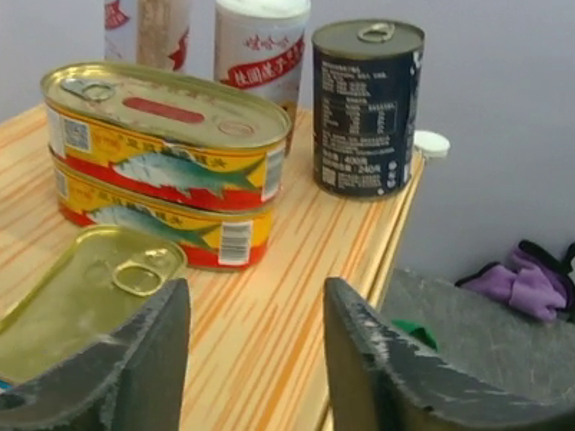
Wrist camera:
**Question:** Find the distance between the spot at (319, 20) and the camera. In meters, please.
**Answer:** It's about 0.788 m away.

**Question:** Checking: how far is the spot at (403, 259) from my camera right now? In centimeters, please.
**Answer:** The spot at (403, 259) sits about 91.9 cm away.

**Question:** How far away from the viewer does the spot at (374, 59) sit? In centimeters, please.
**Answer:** I'd say 34.9 cm.

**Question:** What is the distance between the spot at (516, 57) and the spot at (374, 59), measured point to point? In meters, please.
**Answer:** About 0.471 m, straight-line.

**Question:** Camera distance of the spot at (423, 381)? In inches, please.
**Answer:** Its depth is about 3.2 in.

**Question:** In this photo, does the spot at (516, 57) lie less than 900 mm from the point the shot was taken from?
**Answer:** Yes

